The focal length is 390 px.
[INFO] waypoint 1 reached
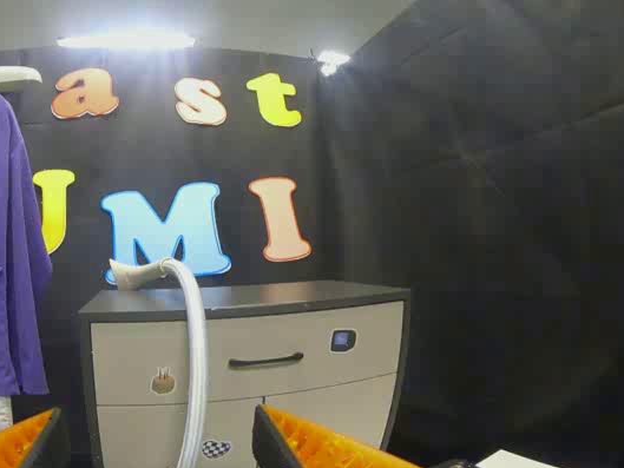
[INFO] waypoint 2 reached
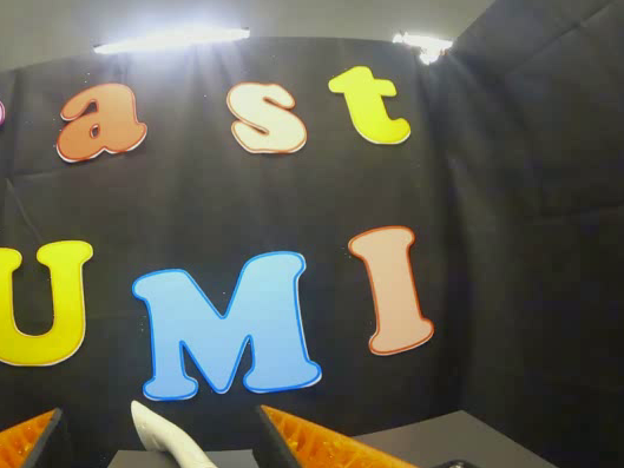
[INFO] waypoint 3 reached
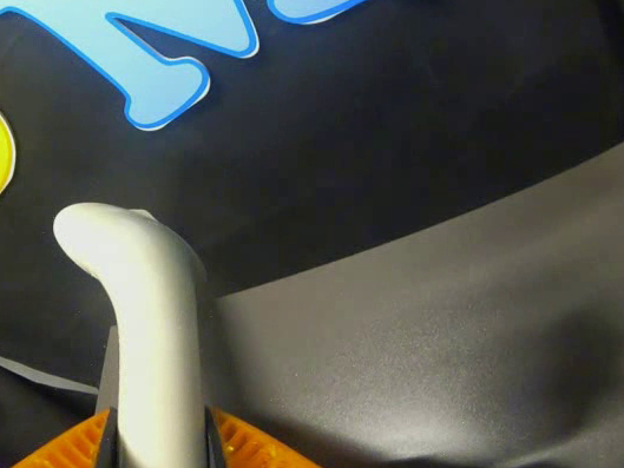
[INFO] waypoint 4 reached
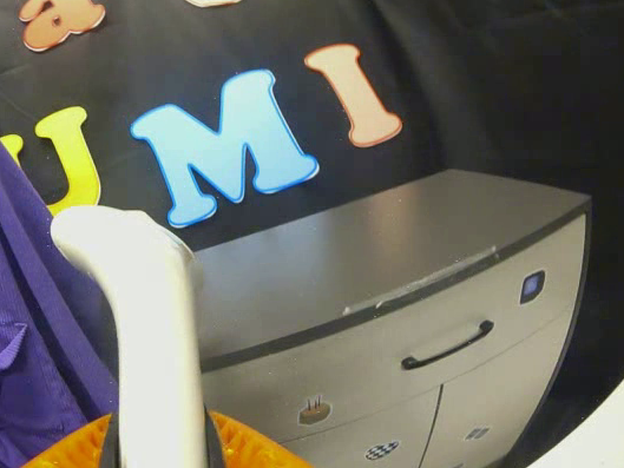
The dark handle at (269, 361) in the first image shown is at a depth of 529 millimeters.
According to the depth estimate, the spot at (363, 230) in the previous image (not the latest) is 500 millimeters from the camera.
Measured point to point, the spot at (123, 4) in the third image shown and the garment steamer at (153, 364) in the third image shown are 352 millimeters apart.
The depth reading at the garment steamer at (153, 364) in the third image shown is 119 millimeters.
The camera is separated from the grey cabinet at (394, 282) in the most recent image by 379 millimeters.
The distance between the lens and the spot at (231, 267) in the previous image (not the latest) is 525 millimeters.
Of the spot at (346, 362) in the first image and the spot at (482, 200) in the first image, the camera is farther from the spot at (482, 200) in the first image.
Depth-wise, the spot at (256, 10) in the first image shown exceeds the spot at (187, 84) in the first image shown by 1468 millimeters.
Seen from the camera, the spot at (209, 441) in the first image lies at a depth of 484 millimeters.
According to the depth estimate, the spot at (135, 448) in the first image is 432 millimeters from the camera.
